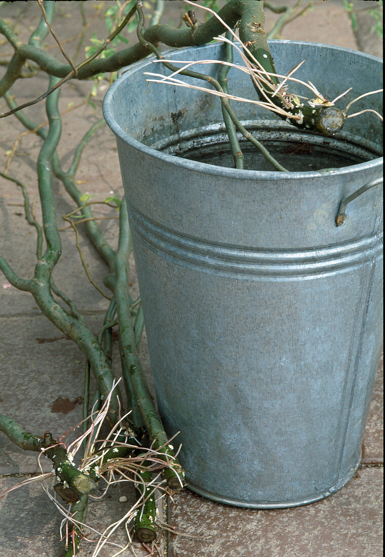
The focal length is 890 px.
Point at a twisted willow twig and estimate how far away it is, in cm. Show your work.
Pixel: (217, 86)
Endpoints: (138, 24), (286, 171)
Apparent size = √((286 − 138)² + (171 − 24)²) = 209 px
Actual size ≈ 21.0 cm
Depth = focal length × actual size / apparent size = 890 × 21.0 / 209 = 89.4 cm
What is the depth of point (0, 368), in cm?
125.2
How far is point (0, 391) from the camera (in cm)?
121.3
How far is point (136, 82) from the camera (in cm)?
97.5
